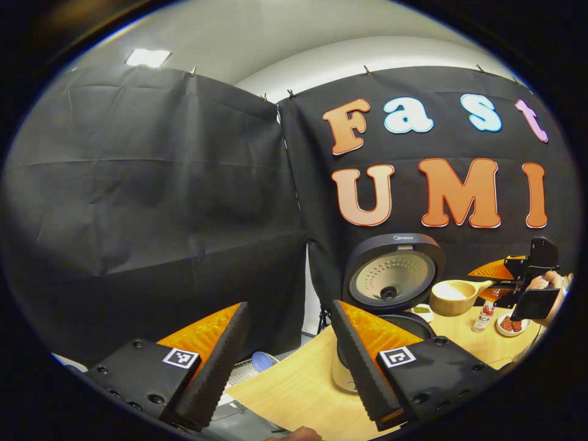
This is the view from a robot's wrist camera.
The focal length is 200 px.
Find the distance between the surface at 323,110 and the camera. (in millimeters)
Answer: 1017 millimeters
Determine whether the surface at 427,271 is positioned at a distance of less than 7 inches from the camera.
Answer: no
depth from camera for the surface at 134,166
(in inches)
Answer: 17.8 inches
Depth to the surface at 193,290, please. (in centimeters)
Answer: 57.9 centimeters
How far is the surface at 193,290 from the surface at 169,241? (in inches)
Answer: 8.3 inches
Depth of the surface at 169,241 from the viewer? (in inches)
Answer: 21.3 inches
